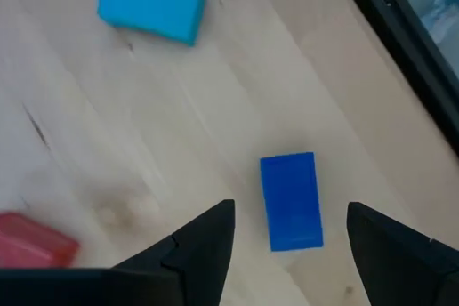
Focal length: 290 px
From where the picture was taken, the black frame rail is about 193 mm away.
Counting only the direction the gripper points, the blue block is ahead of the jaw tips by 69 mm.
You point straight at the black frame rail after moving 108 mm to the right and 31 mm up.
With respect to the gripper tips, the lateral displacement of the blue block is 8 mm to the right.
